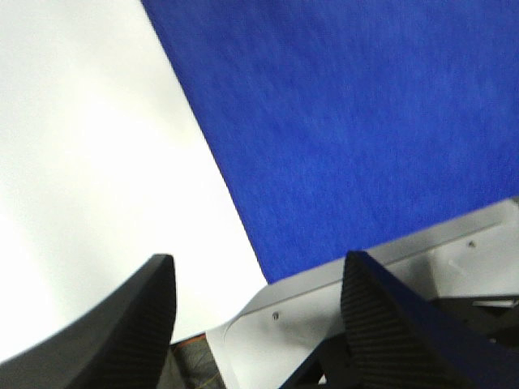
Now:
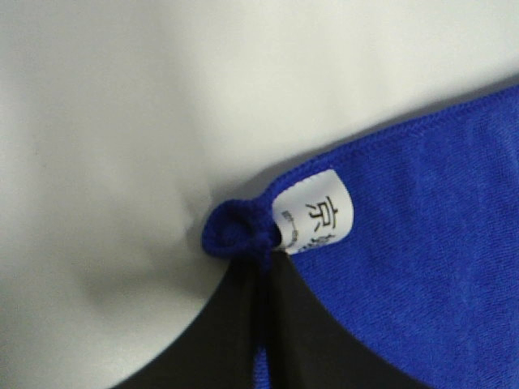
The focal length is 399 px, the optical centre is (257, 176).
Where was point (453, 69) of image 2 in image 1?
out of view
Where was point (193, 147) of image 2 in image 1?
out of view
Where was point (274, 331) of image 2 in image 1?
on the gripper
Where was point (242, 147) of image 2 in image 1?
out of view
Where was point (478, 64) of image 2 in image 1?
out of view
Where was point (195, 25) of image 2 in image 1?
out of view
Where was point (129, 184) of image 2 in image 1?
out of view
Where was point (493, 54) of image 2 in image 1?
out of view
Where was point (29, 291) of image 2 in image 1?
out of view
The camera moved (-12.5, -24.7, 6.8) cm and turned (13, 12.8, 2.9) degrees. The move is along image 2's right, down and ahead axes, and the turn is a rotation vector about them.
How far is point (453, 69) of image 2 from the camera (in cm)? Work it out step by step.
In image 1: out of view, so can't triangulate
Estimated depth ~ 14.6 cm
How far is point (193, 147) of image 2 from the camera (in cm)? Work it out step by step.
In image 1: out of view, so can't triangulate
Estimated depth ~ 11.4 cm
